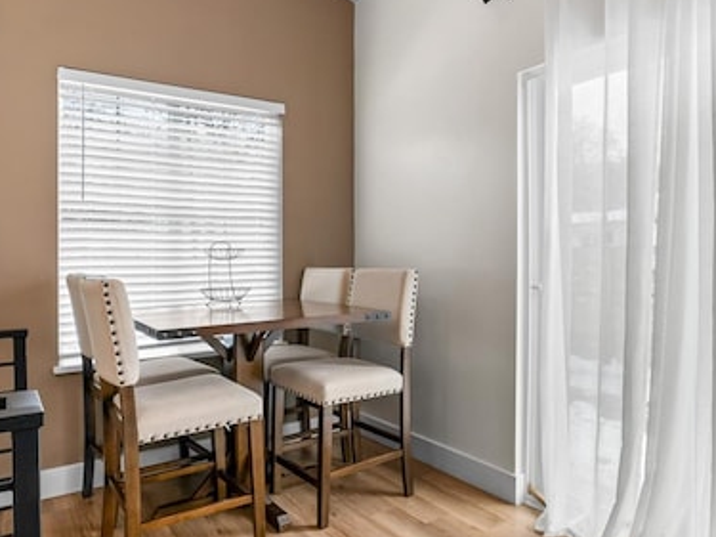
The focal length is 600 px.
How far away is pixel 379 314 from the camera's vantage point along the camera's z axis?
2643 millimetres

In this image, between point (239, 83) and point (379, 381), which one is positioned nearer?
point (379, 381)

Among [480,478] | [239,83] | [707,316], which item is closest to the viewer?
[707,316]

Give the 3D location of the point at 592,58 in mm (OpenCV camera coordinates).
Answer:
(877, -783, 2176)

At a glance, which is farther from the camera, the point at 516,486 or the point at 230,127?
the point at 230,127

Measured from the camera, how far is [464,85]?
113 inches

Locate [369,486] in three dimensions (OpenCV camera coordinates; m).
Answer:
(0.06, 1.02, 2.85)

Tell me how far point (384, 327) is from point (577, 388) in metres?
0.99

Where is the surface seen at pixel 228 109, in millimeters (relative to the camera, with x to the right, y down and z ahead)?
(-698, -862, 3288)

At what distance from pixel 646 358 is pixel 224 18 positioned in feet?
8.77

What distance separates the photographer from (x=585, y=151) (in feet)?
7.16

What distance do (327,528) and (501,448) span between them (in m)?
0.84

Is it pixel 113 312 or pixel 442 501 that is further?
pixel 442 501

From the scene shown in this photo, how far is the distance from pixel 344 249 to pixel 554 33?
1.83m

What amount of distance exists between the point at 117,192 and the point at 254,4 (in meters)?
1.28

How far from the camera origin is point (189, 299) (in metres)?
3.25

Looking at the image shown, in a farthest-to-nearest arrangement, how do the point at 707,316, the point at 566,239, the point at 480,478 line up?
the point at 480,478 > the point at 566,239 > the point at 707,316

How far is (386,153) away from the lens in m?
3.42

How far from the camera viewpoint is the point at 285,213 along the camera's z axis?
3.49 metres

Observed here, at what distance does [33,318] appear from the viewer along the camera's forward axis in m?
2.82

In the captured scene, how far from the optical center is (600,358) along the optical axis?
212 cm

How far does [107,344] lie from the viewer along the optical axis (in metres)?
2.06

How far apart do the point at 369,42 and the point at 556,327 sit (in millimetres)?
2106
